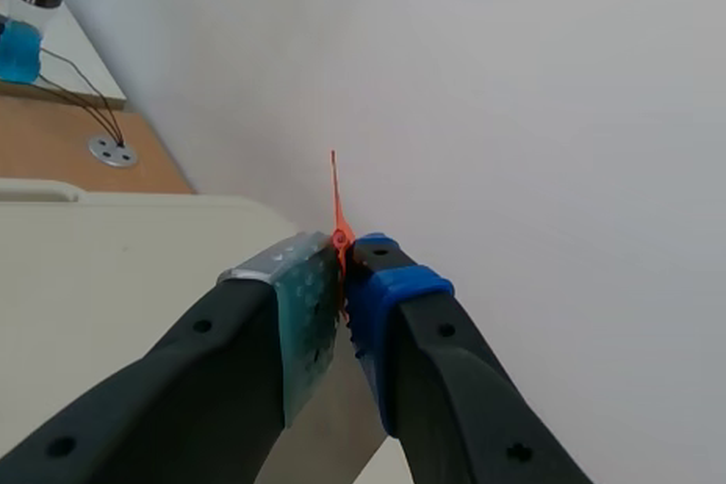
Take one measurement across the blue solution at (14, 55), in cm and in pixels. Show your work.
Physical size ≈ 9.1 cm
Endpoints: (13, 82), (16, 21)
Apparent size = √((16 − 13)² + (82 − 21)²) = 61 px
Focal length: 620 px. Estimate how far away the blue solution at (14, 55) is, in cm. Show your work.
Depth = focal length × physical size / apparent size = 620 × 9.1 / 61 = 92.5 cm
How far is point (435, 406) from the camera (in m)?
0.08
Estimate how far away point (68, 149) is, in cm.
91.6
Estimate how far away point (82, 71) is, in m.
1.06
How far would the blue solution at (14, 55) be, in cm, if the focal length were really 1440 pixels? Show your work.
Depth = focal length × physical size / apparent size = 1440 × 9.1 / 61 = 214.8 cm
